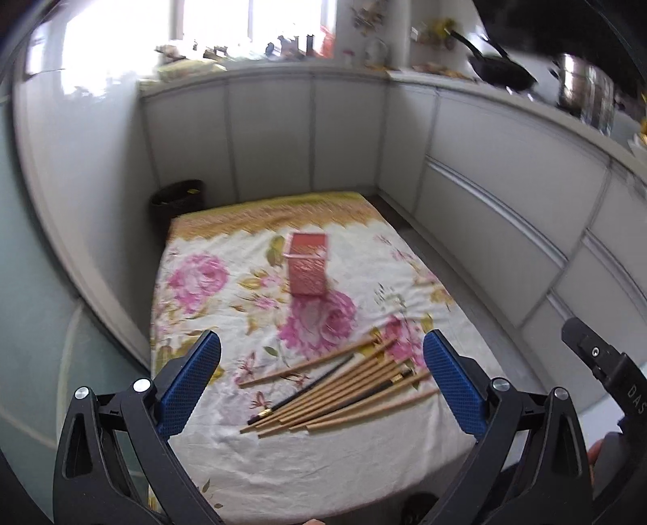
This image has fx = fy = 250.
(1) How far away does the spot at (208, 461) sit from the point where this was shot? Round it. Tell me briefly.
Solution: Roughly 23 centimeters from the viewpoint.
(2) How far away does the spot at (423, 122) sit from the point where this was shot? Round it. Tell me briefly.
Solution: Roughly 90 centimeters from the viewpoint.
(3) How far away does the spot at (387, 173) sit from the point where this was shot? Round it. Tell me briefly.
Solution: Roughly 129 centimeters from the viewpoint.
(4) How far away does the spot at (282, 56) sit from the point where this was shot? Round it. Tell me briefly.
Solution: Roughly 108 centimeters from the viewpoint.
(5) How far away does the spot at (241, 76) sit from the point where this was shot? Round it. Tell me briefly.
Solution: Roughly 81 centimeters from the viewpoint.
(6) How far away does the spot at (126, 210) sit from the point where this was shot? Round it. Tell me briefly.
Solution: Roughly 64 centimeters from the viewpoint.
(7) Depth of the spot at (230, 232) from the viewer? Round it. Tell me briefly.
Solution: Roughly 60 centimeters from the viewpoint.
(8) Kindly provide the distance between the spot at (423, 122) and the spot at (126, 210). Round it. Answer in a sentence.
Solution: I'd say 122 centimeters.
